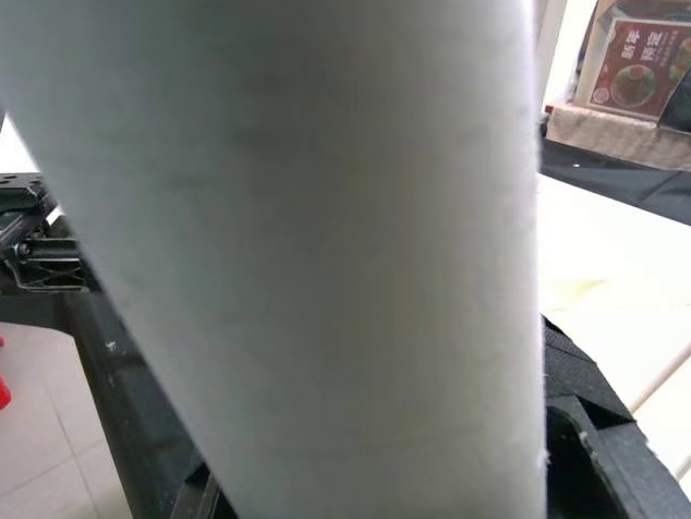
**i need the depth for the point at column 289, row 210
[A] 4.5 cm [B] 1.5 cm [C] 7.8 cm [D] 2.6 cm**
[A]

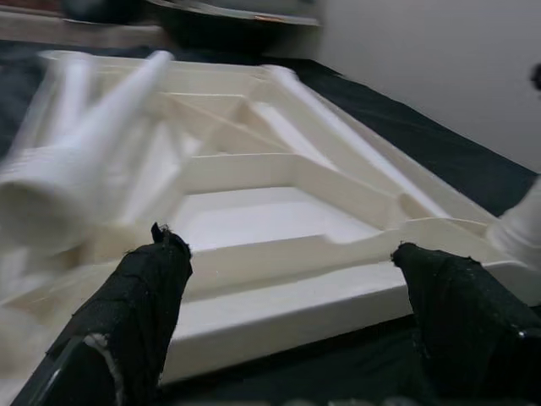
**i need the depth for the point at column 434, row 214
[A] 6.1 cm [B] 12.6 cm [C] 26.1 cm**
[C]

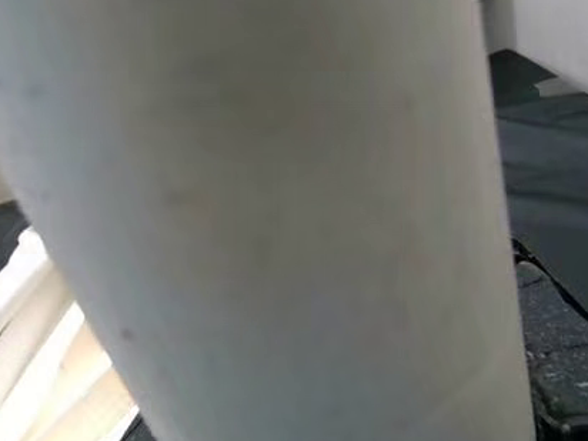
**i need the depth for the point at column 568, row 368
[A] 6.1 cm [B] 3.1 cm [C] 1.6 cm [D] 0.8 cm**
[A]

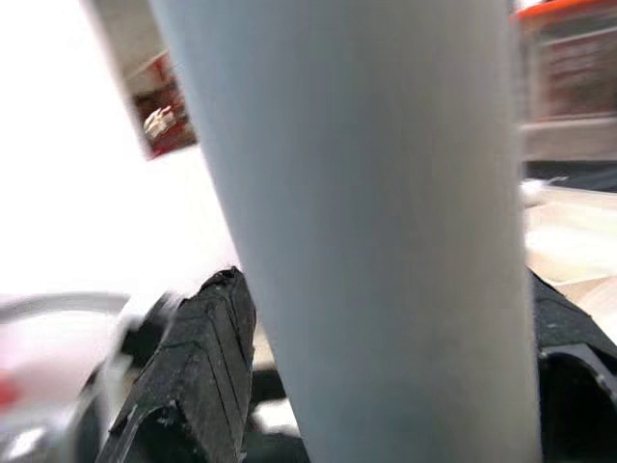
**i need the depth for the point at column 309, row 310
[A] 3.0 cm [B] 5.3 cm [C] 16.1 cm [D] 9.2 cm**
[B]

